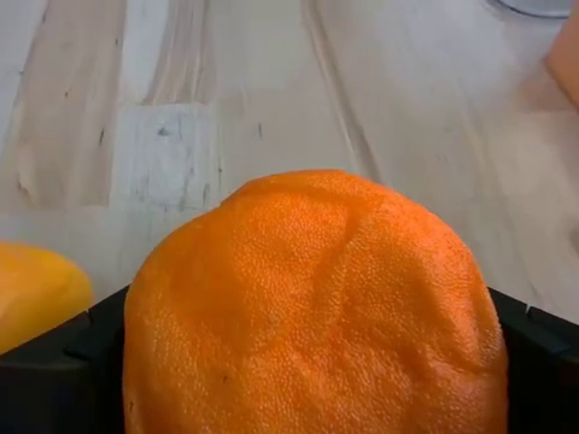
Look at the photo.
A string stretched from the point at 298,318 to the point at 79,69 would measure 17 cm.
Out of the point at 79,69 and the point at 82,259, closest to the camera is the point at 82,259.
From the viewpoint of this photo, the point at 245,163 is 15 cm away.
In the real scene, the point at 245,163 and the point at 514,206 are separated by 11 cm, point to point.
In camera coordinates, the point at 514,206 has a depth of 16 cm.
